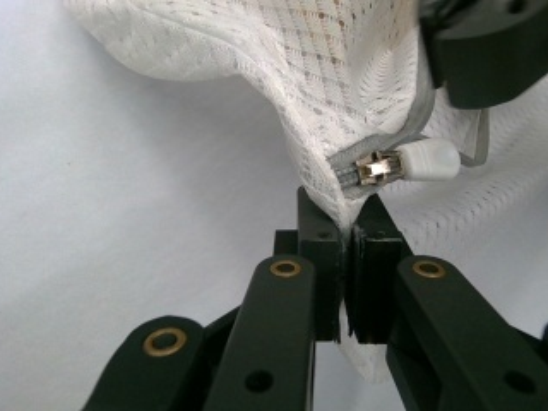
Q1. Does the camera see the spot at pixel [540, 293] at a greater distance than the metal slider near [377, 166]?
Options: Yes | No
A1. Yes

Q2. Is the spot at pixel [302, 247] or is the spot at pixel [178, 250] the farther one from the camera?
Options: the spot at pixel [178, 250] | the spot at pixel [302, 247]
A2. the spot at pixel [178, 250]

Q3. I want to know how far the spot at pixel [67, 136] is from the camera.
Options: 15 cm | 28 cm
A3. 15 cm

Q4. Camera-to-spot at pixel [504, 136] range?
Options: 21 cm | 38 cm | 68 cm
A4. 21 cm

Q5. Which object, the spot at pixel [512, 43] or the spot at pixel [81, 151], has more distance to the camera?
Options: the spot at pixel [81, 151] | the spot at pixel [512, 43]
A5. the spot at pixel [81, 151]

